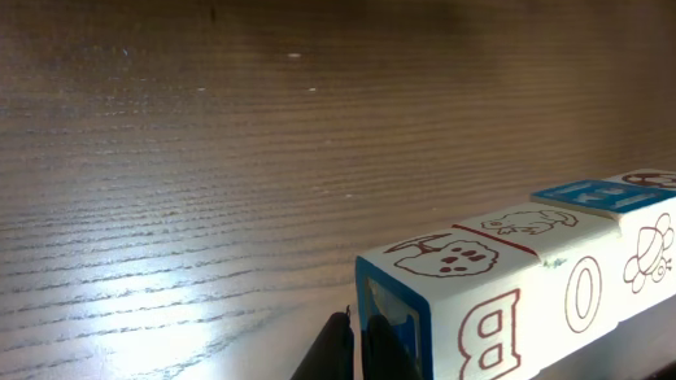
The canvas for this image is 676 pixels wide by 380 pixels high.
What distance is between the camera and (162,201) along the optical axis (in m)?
0.186

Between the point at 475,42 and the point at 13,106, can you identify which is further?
the point at 475,42

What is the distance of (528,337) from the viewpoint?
9.5cm

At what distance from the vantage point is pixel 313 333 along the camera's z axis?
23.5 cm

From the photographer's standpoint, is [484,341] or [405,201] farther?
[405,201]

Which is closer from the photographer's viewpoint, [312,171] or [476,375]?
[476,375]

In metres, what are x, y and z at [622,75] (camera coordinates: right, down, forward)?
(0.210, -0.084, 0.297)

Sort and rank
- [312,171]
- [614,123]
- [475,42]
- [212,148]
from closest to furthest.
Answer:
1. [212,148]
2. [312,171]
3. [475,42]
4. [614,123]

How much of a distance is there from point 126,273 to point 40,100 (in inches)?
3.00

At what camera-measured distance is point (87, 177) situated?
17.2 centimetres

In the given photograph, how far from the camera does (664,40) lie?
309 millimetres

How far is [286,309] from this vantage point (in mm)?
224

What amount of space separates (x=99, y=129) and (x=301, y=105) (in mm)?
84

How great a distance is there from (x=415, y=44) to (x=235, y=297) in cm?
15.9

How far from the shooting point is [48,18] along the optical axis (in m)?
0.155

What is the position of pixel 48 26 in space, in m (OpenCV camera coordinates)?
(-0.104, -0.059, 0.155)

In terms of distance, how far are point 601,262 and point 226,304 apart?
16.5 cm

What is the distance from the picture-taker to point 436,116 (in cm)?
23.6

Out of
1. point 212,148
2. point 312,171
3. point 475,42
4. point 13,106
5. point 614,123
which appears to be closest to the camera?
point 13,106

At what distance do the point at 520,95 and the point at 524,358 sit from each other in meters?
0.204

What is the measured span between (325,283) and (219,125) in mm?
101

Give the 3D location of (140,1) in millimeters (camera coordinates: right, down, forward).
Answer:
(-76, -73, 165)

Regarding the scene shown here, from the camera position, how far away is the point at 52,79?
0.160 metres
